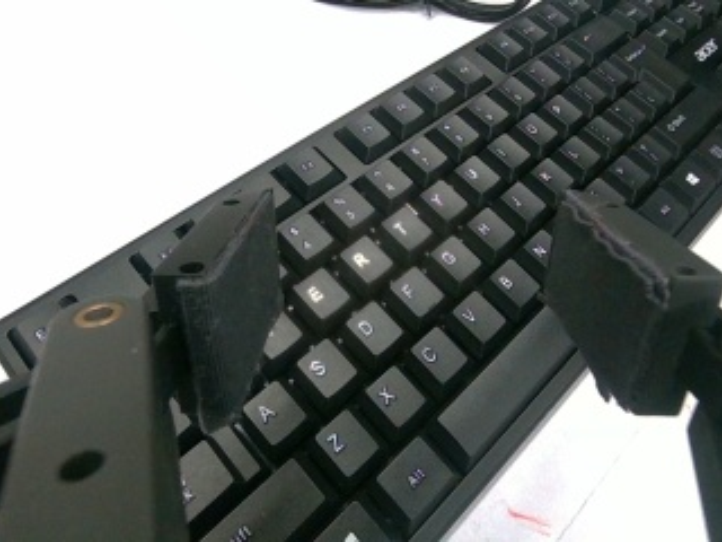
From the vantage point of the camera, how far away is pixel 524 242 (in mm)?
175

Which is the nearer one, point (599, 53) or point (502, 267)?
point (502, 267)

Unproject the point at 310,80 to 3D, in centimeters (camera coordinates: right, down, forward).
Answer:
(-2.3, -8.8, 22.8)

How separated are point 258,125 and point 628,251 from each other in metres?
0.168

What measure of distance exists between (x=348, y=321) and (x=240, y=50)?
15.6 cm

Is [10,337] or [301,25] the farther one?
[301,25]

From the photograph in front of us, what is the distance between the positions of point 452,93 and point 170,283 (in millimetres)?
157

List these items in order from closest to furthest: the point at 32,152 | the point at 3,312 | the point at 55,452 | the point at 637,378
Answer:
the point at 55,452
the point at 637,378
the point at 3,312
the point at 32,152

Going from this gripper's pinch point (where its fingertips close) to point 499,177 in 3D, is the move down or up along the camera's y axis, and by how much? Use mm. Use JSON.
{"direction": "up", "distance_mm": 30}

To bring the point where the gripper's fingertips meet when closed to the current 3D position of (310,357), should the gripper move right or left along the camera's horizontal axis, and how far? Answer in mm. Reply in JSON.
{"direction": "left", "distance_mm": 24}

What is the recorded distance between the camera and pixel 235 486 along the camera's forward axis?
12.7cm

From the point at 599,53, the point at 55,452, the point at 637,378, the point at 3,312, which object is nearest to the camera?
the point at 55,452

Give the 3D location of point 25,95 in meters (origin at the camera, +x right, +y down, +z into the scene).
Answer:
(-0.138, -0.072, 0.207)

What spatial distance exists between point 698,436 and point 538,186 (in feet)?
0.418

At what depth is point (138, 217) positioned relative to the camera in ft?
0.600

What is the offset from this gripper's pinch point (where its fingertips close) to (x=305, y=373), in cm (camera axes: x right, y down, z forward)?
(-2.5, 3.4, 3.3)

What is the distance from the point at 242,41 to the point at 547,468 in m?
0.224

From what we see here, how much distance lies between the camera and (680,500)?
0.151 m

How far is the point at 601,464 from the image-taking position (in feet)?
0.507

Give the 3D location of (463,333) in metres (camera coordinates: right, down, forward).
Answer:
(0.032, 0.020, 0.153)

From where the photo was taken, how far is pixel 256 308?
9.8 cm

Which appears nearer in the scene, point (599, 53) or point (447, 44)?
point (599, 53)

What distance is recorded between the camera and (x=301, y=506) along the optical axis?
0.412 feet

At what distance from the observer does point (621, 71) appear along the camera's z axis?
222 millimetres

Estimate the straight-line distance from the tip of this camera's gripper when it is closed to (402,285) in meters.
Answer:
0.050

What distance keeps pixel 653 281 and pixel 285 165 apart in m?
0.129

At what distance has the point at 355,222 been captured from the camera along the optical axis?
0.165 m
